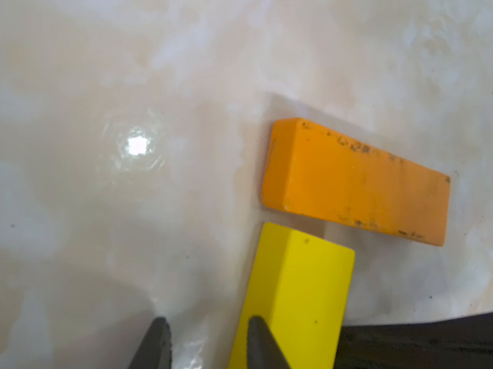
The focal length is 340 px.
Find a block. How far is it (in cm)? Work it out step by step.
Pixel: (333, 178)
Edges: (349, 225), (367, 144)
Size in the image = √((367 − 349)² + (225 − 144)²) = 83 px
Physical size ≈ 2.7 cm
Depth = focal length × physical size ÷ size in the image = 340 × 2.7 ÷ 83 = 11.1 cm
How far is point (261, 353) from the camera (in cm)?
7.9
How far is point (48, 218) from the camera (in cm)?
8.5
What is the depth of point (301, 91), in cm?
12.4
